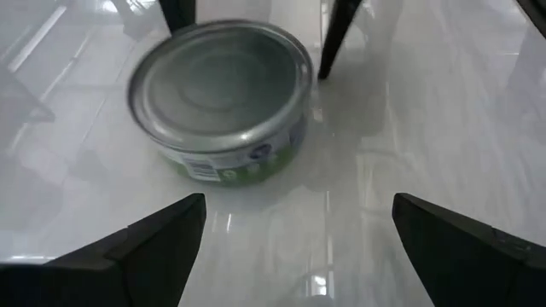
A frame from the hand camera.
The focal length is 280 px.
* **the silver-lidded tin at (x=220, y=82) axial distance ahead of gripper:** 3.3 cm
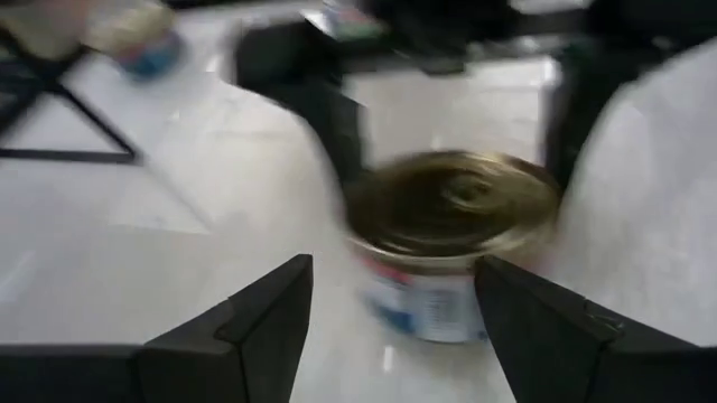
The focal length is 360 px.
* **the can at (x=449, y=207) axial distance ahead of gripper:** 4.1 cm
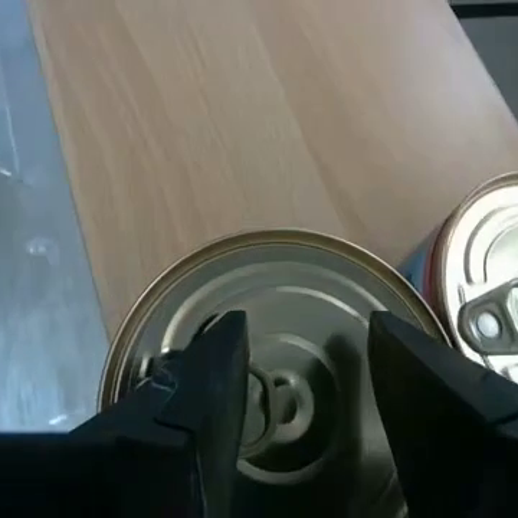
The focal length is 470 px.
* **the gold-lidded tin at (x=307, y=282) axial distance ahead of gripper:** 1.7 cm
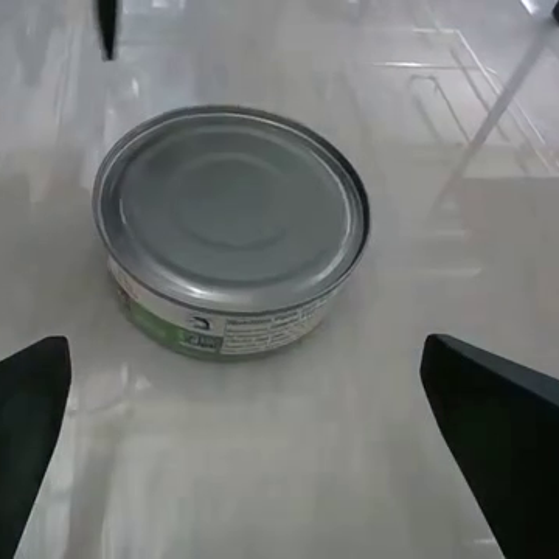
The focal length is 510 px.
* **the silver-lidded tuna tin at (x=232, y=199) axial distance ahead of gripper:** 5.9 cm
